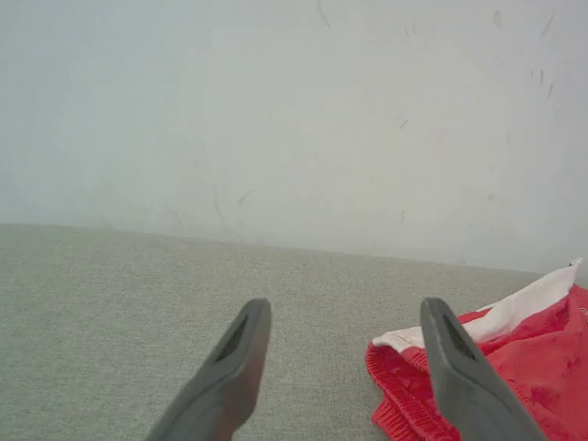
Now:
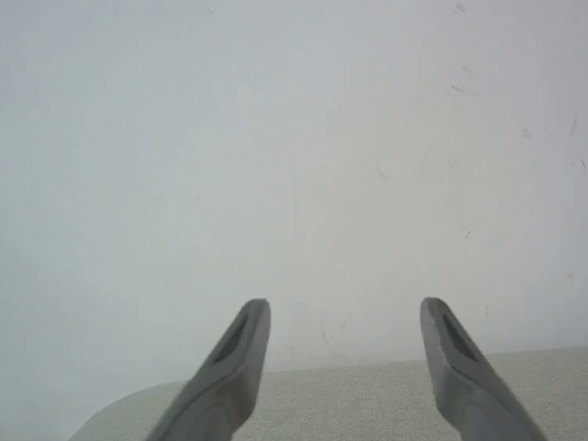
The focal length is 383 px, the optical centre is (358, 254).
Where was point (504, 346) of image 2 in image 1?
[409, 251]
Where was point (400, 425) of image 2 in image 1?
[283, 310]
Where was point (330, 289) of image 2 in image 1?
[233, 153]
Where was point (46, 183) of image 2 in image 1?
out of view
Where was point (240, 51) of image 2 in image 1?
out of view
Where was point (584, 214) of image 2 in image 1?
[524, 136]
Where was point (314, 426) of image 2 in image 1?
[181, 297]
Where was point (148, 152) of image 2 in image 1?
out of view
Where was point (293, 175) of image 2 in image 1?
out of view
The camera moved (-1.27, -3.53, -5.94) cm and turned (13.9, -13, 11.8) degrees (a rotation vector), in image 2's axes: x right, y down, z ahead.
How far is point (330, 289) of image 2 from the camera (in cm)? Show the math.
Match in image 1: (233, 153)
Lens distortion: small
With the camera's turn undone = (233, 153) rotated by (-13.9, 13, -11.8) degrees = (318, 267)
Parallax in y = 267 - 289 = -22 px
Pixels from centre = 267 - 254 = 13 px
Depth = (focal length × move down - pixels from centre × move ahead) / parallax = (383 × (-3.53) - 13 × (-5.94)) / (-22) = (-1351.99 - (-77.22)) / (-22) = -1274.77 / (-22) = 57.9 cm
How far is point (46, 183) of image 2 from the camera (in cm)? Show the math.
Match in image 1: out of view, so can't triangulate
Estimated depth ≈ 52.1 cm
